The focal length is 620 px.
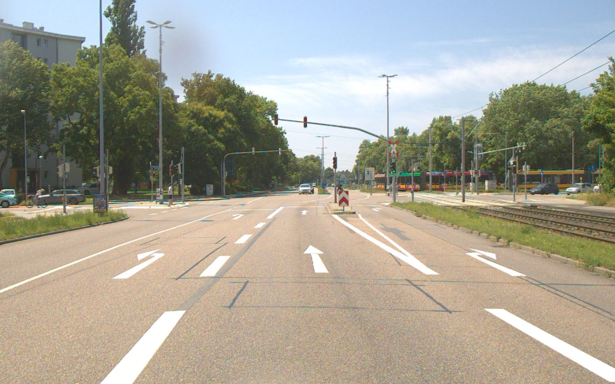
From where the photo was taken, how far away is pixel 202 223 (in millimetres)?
25900

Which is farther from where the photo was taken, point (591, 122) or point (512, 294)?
point (591, 122)

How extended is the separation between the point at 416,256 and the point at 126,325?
8.26 meters

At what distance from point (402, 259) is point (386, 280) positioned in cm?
308

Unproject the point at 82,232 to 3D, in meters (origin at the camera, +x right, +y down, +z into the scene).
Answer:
(-8.32, 1.41, 22.66)

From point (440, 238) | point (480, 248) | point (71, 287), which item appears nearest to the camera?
point (71, 287)

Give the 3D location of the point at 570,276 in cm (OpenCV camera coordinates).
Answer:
(466, 142, 1112)

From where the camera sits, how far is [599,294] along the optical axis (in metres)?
9.19

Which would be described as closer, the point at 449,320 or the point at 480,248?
the point at 449,320

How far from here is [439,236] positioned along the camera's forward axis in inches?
761

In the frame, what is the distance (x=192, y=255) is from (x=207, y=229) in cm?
831

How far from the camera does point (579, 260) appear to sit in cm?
1285

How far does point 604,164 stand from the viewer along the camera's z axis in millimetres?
50494

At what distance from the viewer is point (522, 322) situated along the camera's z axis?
7.18 m

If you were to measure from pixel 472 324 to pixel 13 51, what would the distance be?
74537 mm

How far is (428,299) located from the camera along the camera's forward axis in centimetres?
850

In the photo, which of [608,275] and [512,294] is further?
[608,275]

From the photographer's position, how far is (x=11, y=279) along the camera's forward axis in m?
10.9

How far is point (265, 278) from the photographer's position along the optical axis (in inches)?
402

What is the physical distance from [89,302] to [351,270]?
473 cm

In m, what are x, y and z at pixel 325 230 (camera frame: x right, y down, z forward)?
(0.59, 1.23, 20.52)

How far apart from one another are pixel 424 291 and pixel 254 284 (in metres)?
2.59

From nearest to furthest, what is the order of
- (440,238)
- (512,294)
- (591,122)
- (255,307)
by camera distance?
(255,307) → (512,294) → (440,238) → (591,122)
